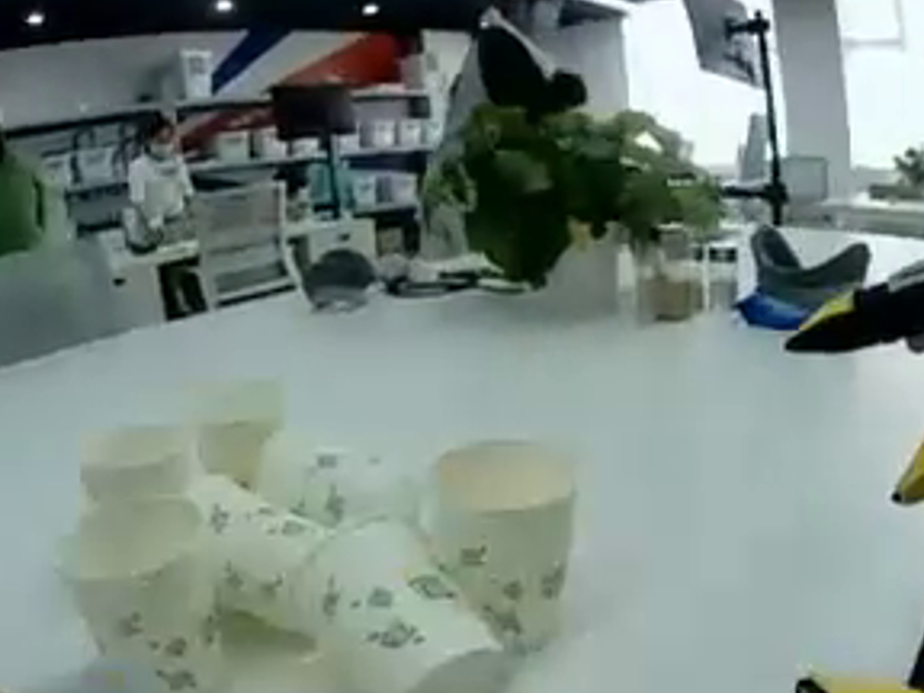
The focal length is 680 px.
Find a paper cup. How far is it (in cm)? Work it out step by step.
Position in the image: (505, 492)
Edges: (430, 541), (568, 548)
Apparent size = sqrt((568 - 430)^2 + (548 - 541)^2) = 138 px
Actual size: about 5.9 cm
Distance = focal length * actual size / apparent size = 680 * 5.9 / 138 = 29.1 cm
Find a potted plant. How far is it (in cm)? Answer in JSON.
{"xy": [550, 187], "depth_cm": 82.1}
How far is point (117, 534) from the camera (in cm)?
27.8
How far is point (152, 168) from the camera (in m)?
4.028
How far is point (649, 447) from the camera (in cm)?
49.5
